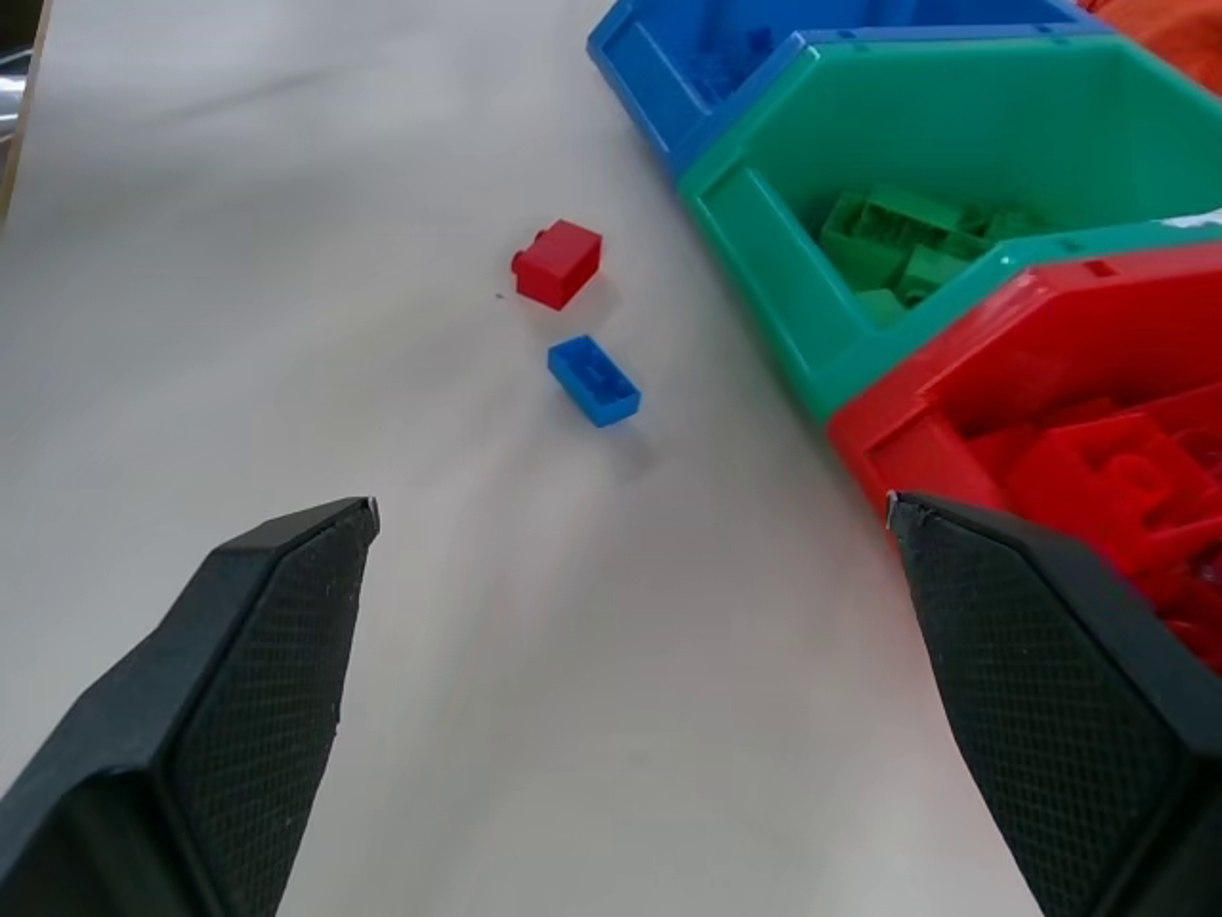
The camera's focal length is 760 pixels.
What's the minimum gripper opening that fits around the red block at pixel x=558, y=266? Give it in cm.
2.3 cm
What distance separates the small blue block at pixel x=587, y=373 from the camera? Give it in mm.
236 mm
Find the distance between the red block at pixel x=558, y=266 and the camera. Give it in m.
0.263 m
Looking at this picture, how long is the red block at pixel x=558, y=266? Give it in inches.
1.3 in
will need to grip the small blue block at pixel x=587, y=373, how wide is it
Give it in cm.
1.7 cm
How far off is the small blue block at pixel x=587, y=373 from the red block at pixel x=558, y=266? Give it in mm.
50 mm
